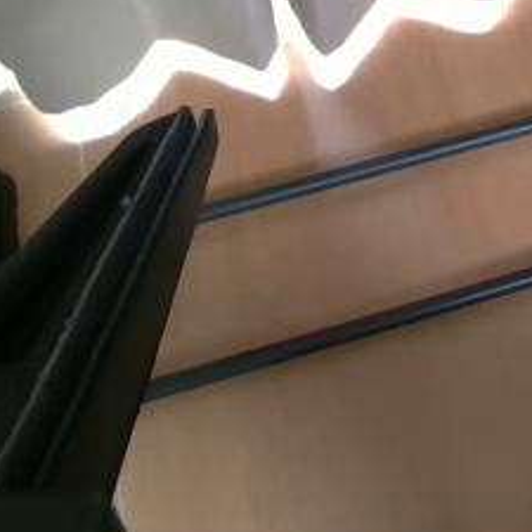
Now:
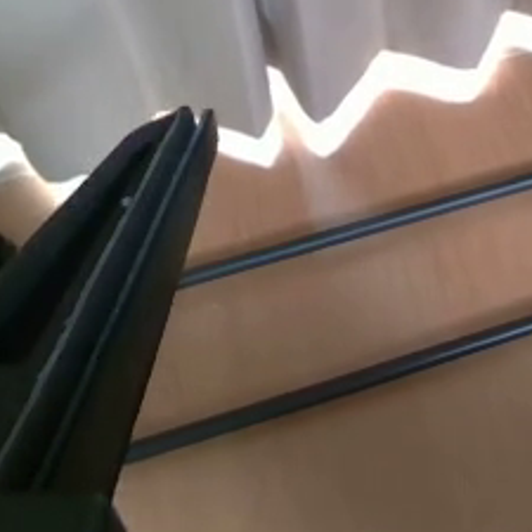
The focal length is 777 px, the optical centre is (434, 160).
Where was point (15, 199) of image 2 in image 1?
[10, 130]
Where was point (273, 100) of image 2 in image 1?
[277, 29]
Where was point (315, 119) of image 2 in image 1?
[322, 50]
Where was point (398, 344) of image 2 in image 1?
[406, 289]
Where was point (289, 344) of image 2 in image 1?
[294, 286]
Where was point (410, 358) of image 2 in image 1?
[418, 304]
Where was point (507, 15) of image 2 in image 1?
out of view
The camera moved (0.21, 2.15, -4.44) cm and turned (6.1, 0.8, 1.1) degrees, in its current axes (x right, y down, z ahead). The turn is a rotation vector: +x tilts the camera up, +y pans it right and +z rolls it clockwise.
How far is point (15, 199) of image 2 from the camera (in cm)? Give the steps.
In image 1: (10, 130)
Lens distortion: small
Without the rotation = (10, 130) rotated by (-6.1, -0.8, -1.1) degrees = (-5, 221)
Parallax in y = 221 - 199 = 22 px
Pixels from centre = 221 - 160 = 61 px
Depth = (focal length × move down - pixels from centre × move ahead) / parallax = (777 × 2.15 - 61 × (-4.44)) / 22 = (1670.55 - (-270.84)) / 22 = 1941.39 / 22 = 88.2 cm
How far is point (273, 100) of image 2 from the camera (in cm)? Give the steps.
In image 1: (277, 29)
Lens distortion: small
Without the rotation = (277, 29) rotated by (-6.1, -0.8, -1.1) degrees = (266, 116)
Parallax in y = 116 - 100 = 16 px
Pixels from centre = 116 - 160 = -44 px
Depth = (focal length × move down - pixels from centre × move ahead) / parallax = (777 × 2.15 - (-44) × (-4.44)) / 16 = (1670.55 - 195.36) / 16 = 1475.19 / 16 = 92.2 cm
